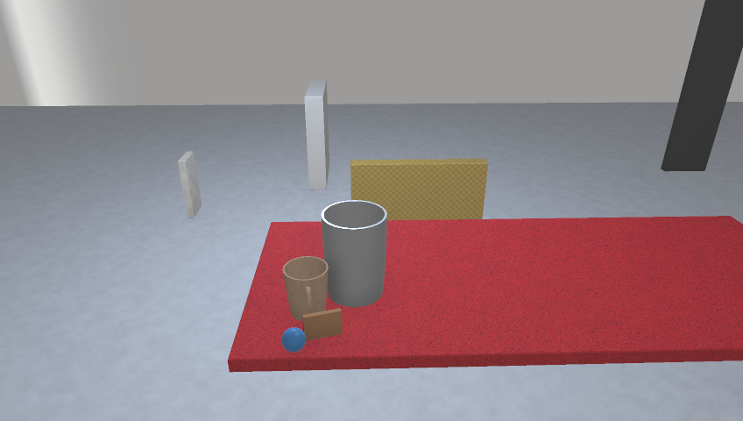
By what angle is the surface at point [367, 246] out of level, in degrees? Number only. 90
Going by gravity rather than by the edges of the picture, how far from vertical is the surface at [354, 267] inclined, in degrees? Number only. 2
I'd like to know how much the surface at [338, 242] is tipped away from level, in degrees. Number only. 90
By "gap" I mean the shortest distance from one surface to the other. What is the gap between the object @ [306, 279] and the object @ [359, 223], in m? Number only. 0.008
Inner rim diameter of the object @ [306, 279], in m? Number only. 0.080
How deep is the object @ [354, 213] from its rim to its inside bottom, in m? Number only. 0.178
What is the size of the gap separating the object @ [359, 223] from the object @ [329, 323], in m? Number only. 0.072
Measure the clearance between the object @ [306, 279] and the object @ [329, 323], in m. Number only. 0.009
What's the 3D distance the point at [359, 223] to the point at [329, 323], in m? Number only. 0.236
